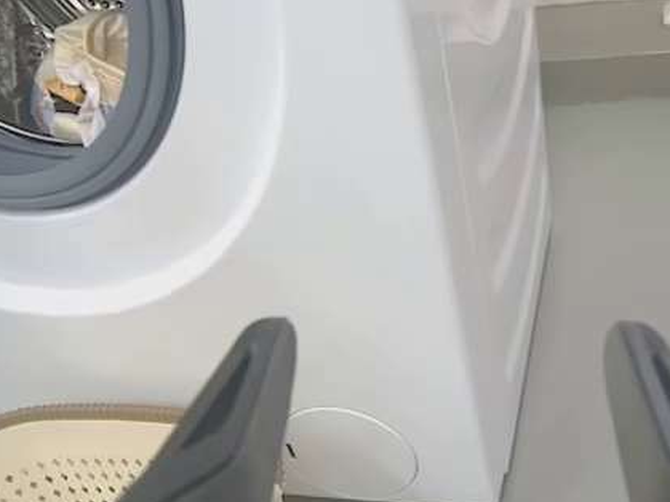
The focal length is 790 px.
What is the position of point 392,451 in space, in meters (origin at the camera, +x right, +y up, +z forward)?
(0.043, -0.154, 0.602)

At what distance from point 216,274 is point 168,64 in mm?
142

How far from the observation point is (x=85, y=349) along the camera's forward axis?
0.636 meters

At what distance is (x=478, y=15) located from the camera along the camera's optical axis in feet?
1.810

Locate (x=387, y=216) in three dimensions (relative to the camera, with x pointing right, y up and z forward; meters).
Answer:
(0.030, 0.021, 0.472)

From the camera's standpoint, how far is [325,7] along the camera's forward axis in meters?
0.407

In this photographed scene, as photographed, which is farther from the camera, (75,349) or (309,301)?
(75,349)

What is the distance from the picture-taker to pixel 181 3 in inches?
18.04

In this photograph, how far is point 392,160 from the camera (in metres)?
0.448

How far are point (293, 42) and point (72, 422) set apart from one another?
0.392 meters

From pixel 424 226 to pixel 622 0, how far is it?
1109 millimetres

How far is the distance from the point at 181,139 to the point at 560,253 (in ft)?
1.833

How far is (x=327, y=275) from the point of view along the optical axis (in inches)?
20.23

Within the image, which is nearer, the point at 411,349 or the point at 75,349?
the point at 411,349

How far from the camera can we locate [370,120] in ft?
1.434

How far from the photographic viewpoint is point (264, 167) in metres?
0.486

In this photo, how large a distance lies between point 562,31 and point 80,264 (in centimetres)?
100.9

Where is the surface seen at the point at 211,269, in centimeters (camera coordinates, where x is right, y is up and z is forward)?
(-8.3, -1.2, 54.2)

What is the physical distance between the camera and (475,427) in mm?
557

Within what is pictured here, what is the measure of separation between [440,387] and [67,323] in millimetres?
290
